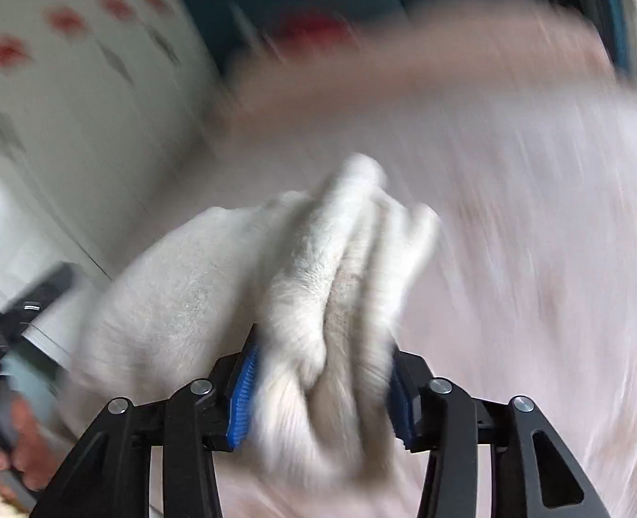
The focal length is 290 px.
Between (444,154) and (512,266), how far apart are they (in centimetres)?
30.9

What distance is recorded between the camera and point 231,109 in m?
0.98

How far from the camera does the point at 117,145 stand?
3.620ft

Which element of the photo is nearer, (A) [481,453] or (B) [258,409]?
(B) [258,409]

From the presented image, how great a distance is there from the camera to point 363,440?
3.40 inches

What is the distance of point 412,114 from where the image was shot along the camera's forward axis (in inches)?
26.47

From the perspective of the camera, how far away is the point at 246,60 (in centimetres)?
160.1

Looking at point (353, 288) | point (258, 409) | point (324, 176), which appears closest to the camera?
point (258, 409)

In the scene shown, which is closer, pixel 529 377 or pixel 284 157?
pixel 529 377

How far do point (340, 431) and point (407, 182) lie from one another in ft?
1.45

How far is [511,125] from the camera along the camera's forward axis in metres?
0.48

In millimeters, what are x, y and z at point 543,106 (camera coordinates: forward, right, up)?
(507, 591, 401)

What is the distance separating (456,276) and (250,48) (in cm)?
189.2

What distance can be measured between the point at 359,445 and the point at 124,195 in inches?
58.20

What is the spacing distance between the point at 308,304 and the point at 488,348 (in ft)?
0.64

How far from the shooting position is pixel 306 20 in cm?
128.3

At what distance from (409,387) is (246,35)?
2.02 metres

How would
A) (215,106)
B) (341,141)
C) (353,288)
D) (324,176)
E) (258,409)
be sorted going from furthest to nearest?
(215,106) > (341,141) > (324,176) > (353,288) > (258,409)

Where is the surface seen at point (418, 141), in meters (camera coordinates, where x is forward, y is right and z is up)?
(0.550, 0.210, 0.246)

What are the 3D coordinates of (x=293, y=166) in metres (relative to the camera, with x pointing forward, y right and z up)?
(0.669, -0.059, 0.221)

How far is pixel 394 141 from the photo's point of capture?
0.59 meters

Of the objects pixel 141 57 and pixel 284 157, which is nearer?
pixel 284 157

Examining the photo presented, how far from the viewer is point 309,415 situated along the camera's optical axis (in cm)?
9.2
